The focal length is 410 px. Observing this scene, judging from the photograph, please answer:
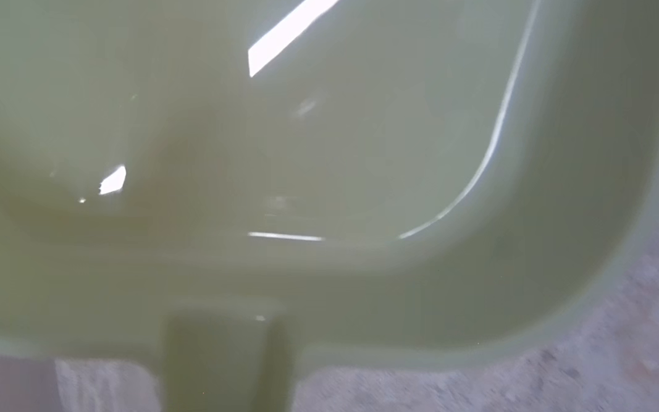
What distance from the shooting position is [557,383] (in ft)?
0.98

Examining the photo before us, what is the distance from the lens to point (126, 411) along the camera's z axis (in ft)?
1.28

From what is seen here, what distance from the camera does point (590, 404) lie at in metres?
0.29

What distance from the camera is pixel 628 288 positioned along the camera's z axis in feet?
0.97

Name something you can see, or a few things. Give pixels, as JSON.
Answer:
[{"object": "pale green dustpan", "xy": [212, 58]}]
